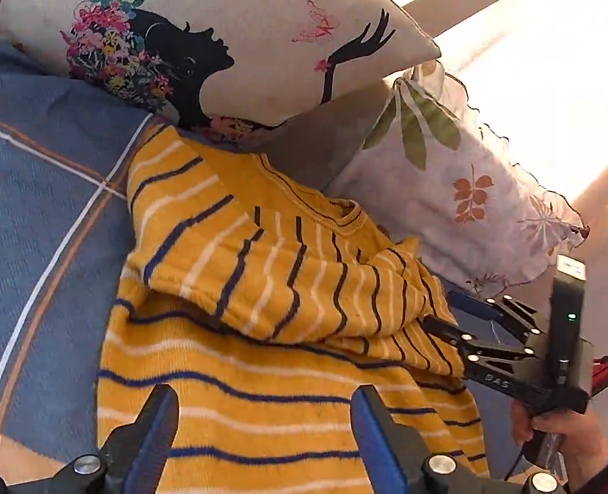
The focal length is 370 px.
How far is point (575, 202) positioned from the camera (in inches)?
22.09

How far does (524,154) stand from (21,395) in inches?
25.57

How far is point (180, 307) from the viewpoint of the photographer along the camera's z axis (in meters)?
0.200

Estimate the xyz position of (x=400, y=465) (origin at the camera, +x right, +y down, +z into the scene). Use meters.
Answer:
(0.024, 0.050, 0.072)

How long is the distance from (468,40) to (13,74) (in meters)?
0.487

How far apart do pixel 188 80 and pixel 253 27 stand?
0.079 m

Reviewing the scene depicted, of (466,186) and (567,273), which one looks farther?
(466,186)

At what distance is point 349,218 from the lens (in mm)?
432

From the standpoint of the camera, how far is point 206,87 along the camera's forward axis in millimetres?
305

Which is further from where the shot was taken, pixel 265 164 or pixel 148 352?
pixel 265 164

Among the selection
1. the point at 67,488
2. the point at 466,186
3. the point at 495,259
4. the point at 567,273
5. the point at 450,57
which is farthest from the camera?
the point at 495,259

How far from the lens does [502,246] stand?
534 millimetres

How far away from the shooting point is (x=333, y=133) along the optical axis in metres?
0.457

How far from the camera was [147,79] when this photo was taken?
11.39 inches

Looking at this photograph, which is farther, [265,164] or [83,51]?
[265,164]

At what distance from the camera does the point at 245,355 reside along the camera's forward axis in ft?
0.722

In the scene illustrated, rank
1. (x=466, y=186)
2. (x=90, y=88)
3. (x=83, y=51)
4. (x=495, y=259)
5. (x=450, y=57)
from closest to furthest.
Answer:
(x=83, y=51)
(x=90, y=88)
(x=450, y=57)
(x=466, y=186)
(x=495, y=259)

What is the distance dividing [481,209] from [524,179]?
0.119m

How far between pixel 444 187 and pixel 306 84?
0.769 feet

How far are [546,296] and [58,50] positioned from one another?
94.9 centimetres

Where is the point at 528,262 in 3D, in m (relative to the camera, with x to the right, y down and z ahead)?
(0.410, 0.015, 0.578)

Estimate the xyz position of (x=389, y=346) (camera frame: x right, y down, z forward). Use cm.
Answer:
(7.6, 8.4, 30.5)

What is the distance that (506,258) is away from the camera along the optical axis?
1.838 feet
